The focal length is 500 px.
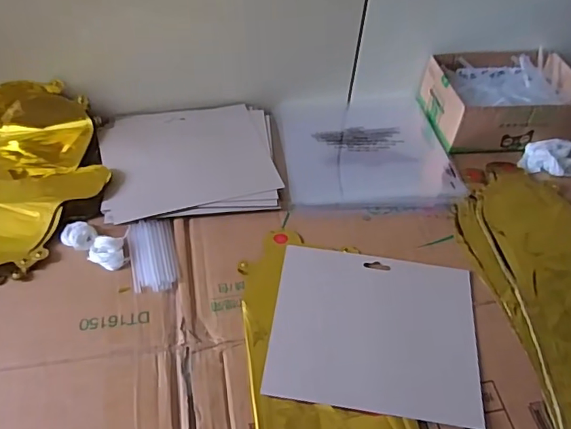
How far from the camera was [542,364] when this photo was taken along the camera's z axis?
46.3cm

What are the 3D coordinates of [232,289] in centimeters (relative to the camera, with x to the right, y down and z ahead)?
(-5.3, 7.6, 49.8)

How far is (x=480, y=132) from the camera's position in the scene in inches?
24.95

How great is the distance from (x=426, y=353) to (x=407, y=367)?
0.085ft

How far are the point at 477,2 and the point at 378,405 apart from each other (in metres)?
0.522

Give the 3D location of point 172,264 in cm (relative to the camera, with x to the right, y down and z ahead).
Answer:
(-11.6, 5.1, 51.2)

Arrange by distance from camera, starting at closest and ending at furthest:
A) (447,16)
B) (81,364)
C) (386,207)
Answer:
1. (81,364)
2. (386,207)
3. (447,16)

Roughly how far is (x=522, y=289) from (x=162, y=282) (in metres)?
0.366

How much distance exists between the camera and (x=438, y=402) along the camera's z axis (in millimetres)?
438

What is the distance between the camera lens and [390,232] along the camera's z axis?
564mm

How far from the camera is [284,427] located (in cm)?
41.2

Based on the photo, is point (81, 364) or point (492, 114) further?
point (492, 114)

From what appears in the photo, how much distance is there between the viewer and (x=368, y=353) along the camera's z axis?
46.4cm

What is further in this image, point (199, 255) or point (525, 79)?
point (525, 79)

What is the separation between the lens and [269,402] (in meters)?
0.425

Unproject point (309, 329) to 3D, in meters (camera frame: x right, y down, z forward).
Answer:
(0.023, 0.109, 0.470)

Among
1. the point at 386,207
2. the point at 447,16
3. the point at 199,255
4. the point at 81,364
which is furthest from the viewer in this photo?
the point at 447,16

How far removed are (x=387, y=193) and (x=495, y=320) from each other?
0.223m

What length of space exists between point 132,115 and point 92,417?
389mm

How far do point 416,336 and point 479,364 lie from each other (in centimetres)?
6.0

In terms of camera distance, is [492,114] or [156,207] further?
[492,114]

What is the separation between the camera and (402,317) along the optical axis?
491 mm

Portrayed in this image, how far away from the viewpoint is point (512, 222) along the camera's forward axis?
56.7 centimetres
